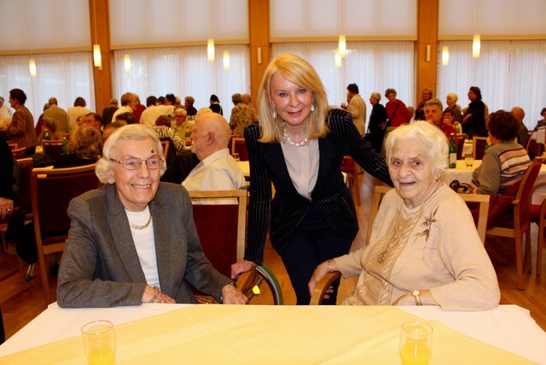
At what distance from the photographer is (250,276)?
2254 mm

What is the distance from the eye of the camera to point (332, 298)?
7.98 feet

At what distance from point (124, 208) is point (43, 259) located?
7.12 feet

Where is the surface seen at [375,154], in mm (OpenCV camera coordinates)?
(441, -121, 2338)

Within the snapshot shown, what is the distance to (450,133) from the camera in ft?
18.8

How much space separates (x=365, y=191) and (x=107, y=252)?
698cm

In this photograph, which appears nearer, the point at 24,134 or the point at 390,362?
the point at 390,362

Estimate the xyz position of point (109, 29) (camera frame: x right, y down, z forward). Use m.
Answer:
(-4.03, -3.77, 13.44)

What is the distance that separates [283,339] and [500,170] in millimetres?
3383

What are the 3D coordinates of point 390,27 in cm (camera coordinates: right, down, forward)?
(274, -361, 1273)

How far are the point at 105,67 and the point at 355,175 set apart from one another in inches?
345

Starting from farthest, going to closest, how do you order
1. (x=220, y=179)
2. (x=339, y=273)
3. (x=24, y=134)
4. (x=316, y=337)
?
1. (x=24, y=134)
2. (x=220, y=179)
3. (x=339, y=273)
4. (x=316, y=337)

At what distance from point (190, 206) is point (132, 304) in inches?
22.9

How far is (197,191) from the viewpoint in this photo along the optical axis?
243 centimetres

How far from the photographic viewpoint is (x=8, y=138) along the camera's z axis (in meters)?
7.93

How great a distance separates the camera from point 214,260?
2.51 meters

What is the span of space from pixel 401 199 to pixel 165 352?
1.13 meters

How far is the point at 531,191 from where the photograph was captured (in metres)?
4.21

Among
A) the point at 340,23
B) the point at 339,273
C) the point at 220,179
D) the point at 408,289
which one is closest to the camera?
the point at 408,289

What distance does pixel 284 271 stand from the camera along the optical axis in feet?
15.2

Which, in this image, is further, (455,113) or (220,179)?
(455,113)

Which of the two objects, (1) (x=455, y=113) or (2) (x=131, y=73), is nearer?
(1) (x=455, y=113)

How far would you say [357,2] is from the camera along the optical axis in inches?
503
